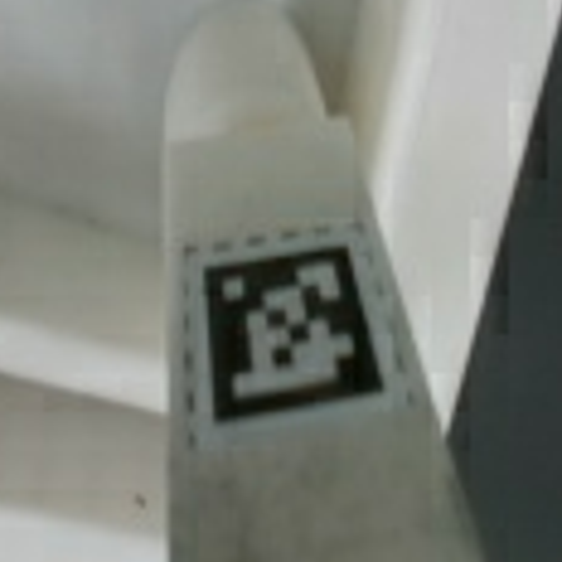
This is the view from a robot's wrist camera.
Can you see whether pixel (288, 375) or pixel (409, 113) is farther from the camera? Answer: Pixel (409, 113)
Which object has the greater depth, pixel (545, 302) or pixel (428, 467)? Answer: Pixel (545, 302)
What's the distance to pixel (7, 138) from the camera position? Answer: 157mm
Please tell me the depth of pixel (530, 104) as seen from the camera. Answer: 140mm
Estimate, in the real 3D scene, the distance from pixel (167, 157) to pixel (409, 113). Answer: 44mm
